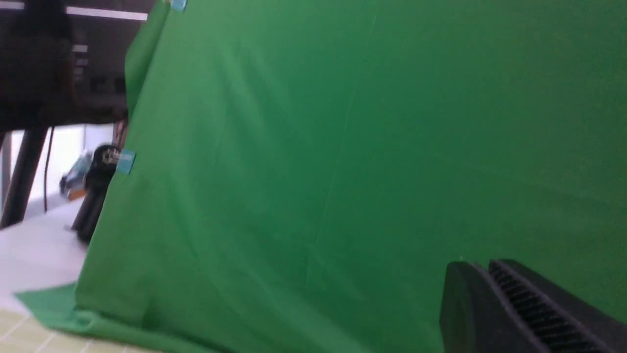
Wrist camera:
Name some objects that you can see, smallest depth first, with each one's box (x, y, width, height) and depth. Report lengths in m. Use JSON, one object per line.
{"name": "green cloth backdrop", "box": [22, 0, 605, 353], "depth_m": 0.700}
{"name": "blue clip", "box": [116, 150, 20, 25], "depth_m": 0.712}

